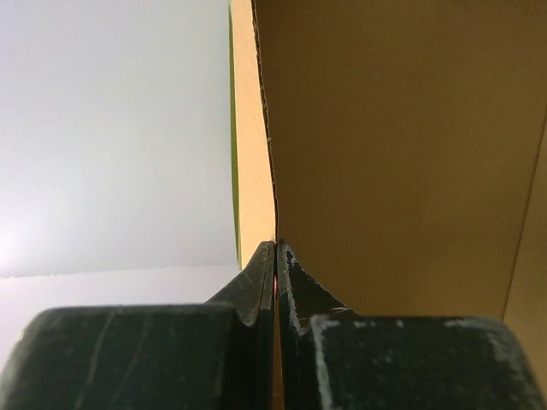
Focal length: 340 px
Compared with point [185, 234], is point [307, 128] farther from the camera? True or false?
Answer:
False.
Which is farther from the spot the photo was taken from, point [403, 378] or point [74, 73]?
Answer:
Point [74, 73].
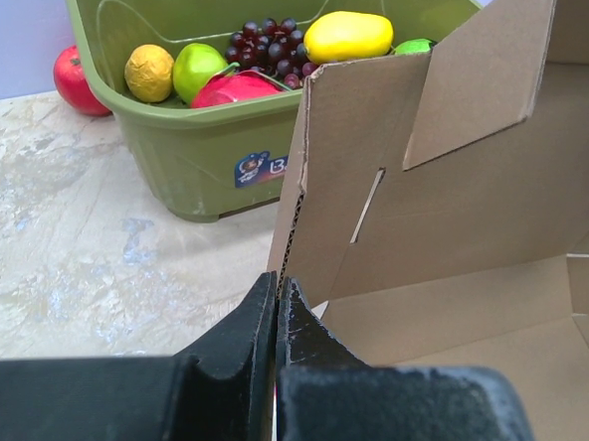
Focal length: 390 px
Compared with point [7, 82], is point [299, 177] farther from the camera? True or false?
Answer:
False.
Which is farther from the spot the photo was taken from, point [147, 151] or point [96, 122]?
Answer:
Point [96, 122].
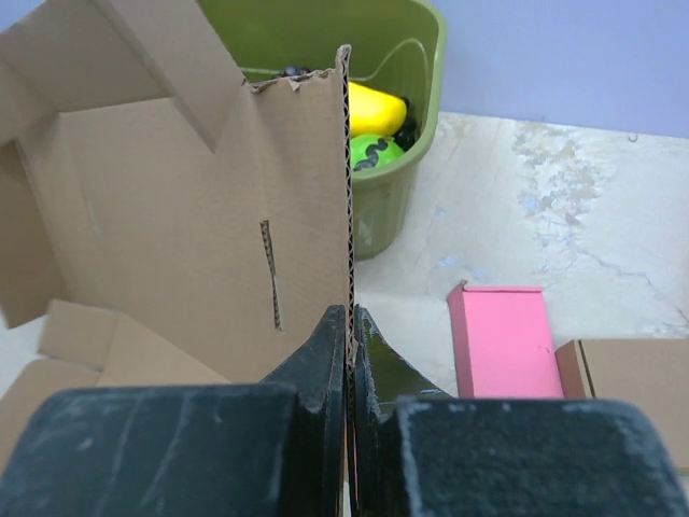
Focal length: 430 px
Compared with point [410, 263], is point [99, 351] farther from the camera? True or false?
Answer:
False.
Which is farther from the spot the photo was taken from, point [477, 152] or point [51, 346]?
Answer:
Point [477, 152].
